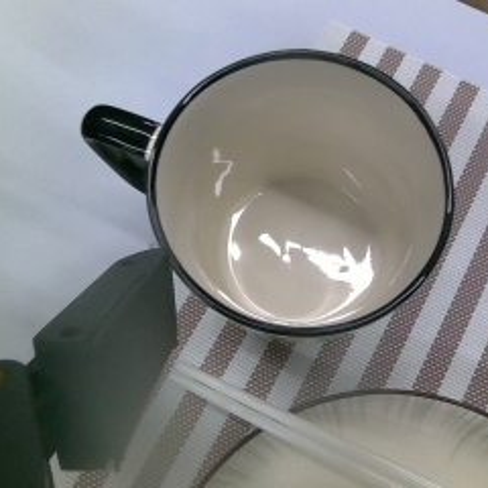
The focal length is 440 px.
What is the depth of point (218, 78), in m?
0.135
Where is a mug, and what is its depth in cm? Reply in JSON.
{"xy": [306, 157], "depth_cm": 20.3}
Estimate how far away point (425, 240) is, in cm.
13.2
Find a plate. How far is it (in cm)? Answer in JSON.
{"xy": [452, 444], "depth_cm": 18.1}
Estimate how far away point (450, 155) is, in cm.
23.3
